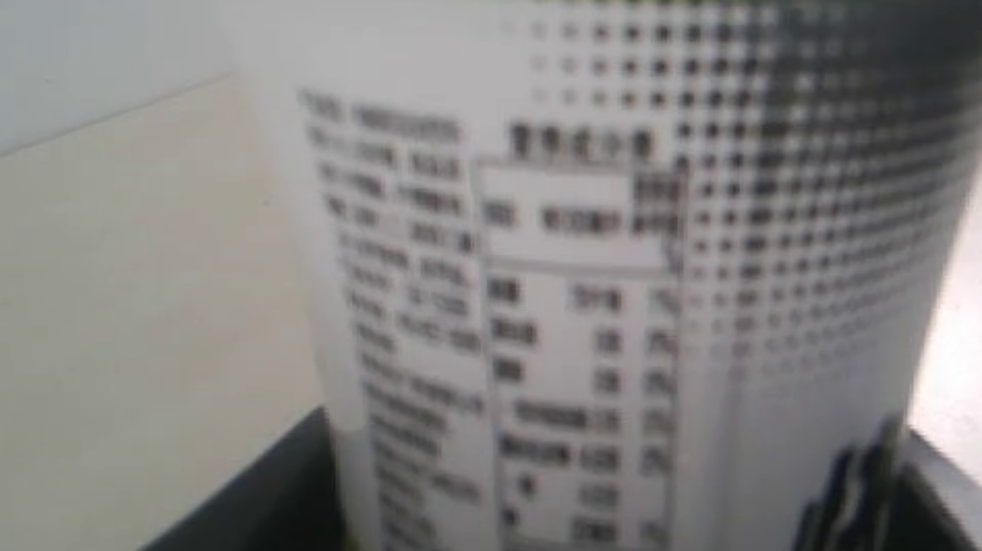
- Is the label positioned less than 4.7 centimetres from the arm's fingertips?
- no
